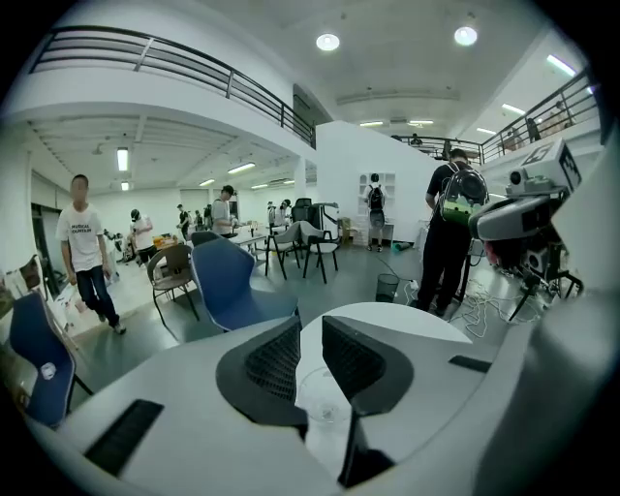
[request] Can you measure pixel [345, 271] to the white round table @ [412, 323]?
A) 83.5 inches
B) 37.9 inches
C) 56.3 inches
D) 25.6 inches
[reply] A
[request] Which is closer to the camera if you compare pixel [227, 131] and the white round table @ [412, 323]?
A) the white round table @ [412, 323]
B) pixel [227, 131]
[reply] A
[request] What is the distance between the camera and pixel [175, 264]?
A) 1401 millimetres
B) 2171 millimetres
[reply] A
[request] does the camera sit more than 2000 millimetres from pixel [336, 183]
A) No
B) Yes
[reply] B
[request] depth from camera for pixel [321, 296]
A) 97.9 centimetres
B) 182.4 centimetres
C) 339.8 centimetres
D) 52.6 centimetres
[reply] B
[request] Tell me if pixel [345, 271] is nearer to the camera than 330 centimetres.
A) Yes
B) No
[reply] A
